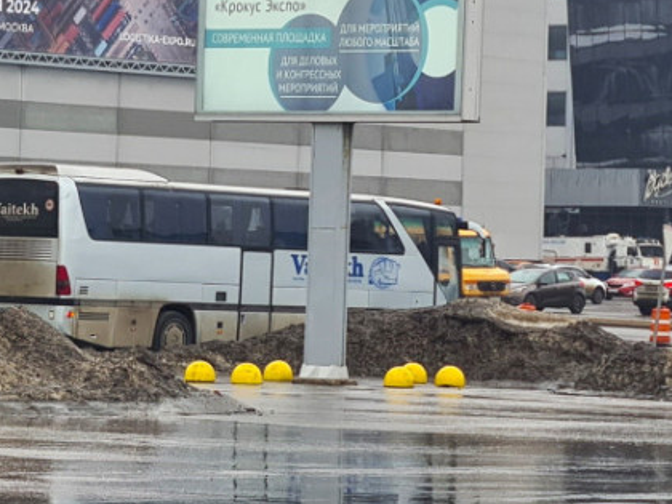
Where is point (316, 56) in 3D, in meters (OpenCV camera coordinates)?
(-0.32, -3.14, 37.30)

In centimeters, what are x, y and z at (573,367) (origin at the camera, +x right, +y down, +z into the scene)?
(401, 195, 3907)

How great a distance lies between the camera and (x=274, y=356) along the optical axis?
131 feet

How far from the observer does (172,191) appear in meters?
42.8

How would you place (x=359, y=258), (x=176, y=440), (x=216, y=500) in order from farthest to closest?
(x=359, y=258), (x=176, y=440), (x=216, y=500)

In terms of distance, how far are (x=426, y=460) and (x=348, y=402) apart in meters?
10.0

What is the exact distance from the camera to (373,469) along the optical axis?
20156 millimetres

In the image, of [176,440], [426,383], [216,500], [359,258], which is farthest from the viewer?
[359,258]

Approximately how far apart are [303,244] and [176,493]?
93.5ft

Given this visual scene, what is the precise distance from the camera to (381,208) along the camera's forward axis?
154 ft

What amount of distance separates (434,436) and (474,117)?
11.5 m

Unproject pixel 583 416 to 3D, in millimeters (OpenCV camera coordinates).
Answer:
(3162, 2108, 29573)

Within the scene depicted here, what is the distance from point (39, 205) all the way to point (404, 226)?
9.16m

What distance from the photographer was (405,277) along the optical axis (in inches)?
1864

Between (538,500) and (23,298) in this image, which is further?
(23,298)

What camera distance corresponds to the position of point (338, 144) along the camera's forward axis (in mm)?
37250

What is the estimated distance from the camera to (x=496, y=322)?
40206 millimetres

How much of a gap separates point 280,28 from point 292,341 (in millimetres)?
6055

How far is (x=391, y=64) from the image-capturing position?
3661 cm

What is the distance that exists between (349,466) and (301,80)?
17.6 m

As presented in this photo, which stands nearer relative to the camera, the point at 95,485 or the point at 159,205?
the point at 95,485

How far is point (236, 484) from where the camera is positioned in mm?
18299
